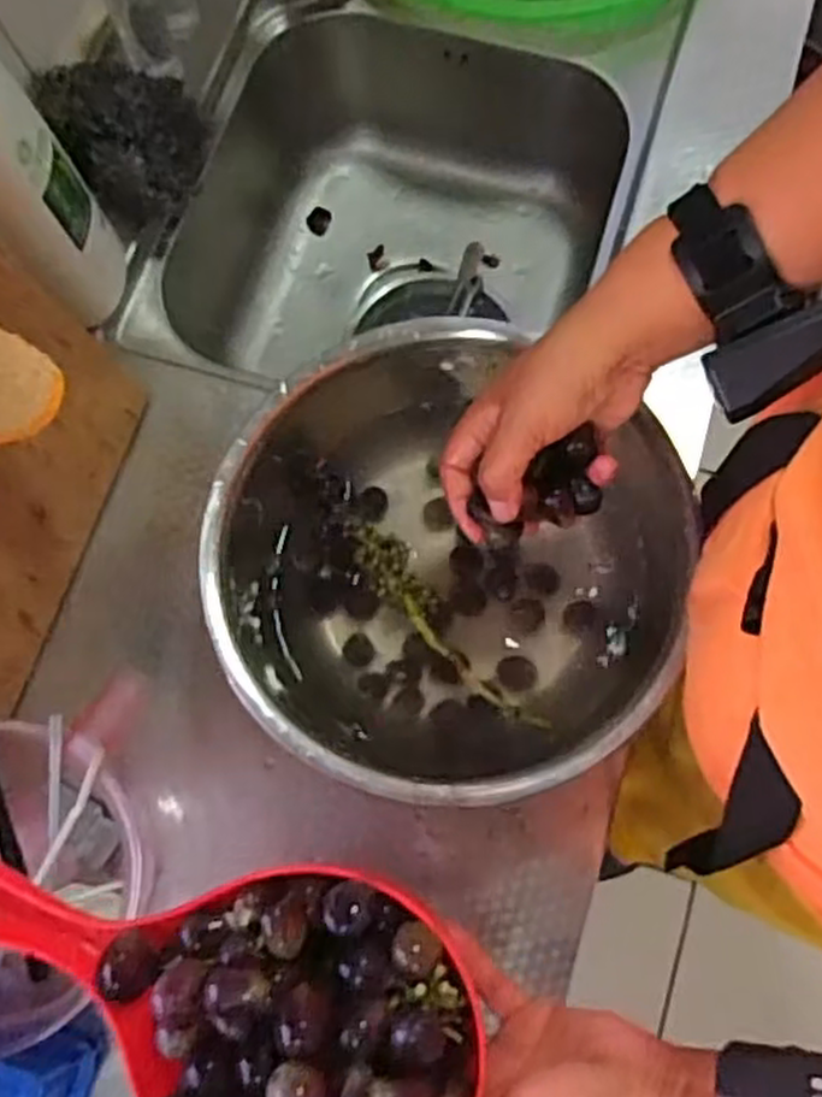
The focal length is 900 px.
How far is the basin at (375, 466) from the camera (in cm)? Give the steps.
Edge pixels: (200, 559), (695, 559)
Physical span ≈ 30.9 cm
Apparent span = 695 − 200 = 495 px
Depth = focal length × physical span ÷ apparent span = 900 × 30.9 ÷ 495 = 56.2 cm
